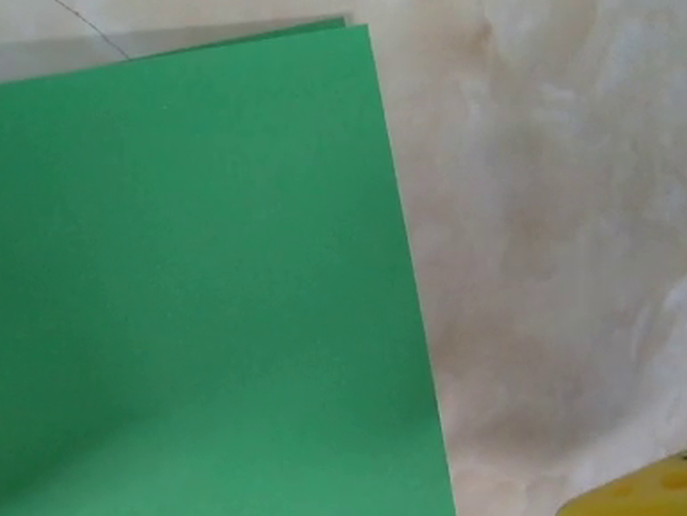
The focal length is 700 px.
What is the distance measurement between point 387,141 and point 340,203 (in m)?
0.02

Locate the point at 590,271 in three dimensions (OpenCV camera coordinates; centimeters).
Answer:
(6.7, 0.4, 20.3)

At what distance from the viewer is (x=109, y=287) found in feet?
0.36

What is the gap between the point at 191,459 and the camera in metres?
0.12

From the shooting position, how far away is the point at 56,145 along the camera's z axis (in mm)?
106

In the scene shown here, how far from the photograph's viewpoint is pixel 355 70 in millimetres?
143

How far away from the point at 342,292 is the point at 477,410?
5.5 cm

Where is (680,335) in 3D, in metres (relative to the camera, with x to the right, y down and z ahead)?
(0.108, 0.025, 0.237)

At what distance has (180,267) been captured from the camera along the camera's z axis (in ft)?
0.39

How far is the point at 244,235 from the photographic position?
12.8cm

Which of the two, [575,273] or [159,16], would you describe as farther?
[575,273]

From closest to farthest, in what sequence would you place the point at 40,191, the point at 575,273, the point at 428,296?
the point at 40,191, the point at 428,296, the point at 575,273

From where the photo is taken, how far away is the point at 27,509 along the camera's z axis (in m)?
0.10

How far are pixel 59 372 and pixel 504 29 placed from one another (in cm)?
12.9

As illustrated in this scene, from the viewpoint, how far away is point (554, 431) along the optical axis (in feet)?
0.64

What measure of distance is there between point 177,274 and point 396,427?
0.07 metres

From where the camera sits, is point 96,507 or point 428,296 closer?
point 96,507

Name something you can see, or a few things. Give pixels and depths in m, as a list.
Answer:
- green paper [164, 273]: 0.118 m
